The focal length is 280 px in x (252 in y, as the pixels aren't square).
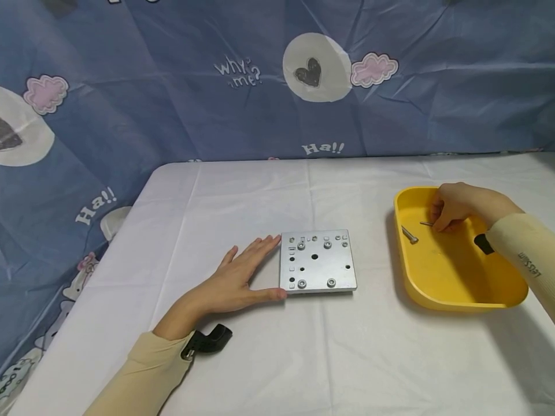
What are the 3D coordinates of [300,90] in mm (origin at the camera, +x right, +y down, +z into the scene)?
(43, -240, 505)

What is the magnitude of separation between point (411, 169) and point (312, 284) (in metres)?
0.402

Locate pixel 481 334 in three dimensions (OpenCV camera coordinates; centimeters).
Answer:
(29.6, 20.5, 37.4)

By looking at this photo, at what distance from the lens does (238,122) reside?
61.3 cm

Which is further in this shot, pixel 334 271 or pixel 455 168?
pixel 455 168

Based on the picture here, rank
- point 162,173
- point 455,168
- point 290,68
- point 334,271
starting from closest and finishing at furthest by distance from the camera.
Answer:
point 334,271, point 290,68, point 455,168, point 162,173

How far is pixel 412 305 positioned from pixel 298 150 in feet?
1.442

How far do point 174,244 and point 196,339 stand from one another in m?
0.224

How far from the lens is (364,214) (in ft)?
1.801

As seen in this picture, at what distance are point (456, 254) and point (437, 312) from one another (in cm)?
12.1

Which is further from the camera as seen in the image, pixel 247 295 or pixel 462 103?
pixel 462 103

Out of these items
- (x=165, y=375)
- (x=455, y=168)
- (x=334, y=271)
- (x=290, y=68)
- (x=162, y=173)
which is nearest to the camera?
(x=165, y=375)

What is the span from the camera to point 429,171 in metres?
0.612

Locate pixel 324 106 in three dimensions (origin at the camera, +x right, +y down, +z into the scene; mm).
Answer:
(92, -220, 531)

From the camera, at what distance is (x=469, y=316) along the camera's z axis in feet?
1.289

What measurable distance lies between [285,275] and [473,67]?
522mm

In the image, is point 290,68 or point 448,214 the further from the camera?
point 290,68

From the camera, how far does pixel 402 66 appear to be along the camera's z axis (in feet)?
1.541

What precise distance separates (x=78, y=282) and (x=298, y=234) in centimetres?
42.3

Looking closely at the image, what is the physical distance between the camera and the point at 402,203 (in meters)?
0.524

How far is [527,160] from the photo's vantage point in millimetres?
584

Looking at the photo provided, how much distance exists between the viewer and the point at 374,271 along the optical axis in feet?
1.523

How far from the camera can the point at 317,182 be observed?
633mm
